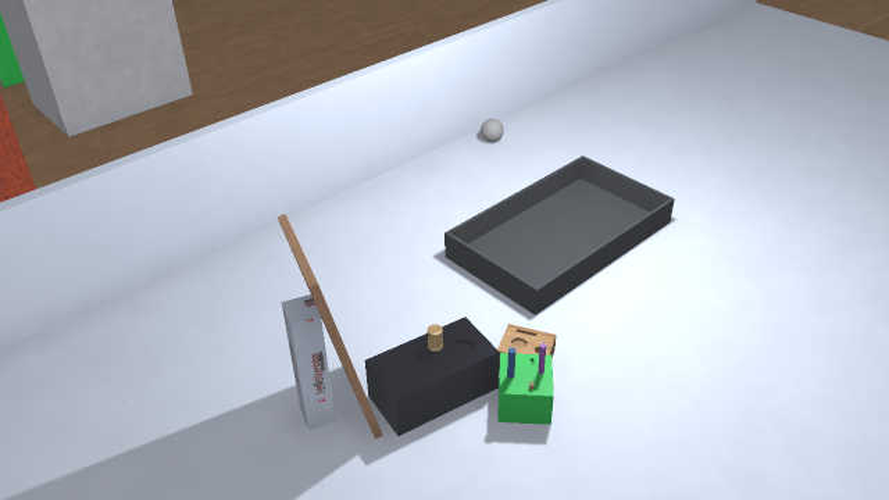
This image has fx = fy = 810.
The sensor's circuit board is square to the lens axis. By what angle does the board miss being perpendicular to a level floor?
37 deg
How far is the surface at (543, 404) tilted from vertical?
0 deg
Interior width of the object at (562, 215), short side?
175 mm
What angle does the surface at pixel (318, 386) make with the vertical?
0 deg
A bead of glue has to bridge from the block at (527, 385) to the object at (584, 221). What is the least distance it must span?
126 mm
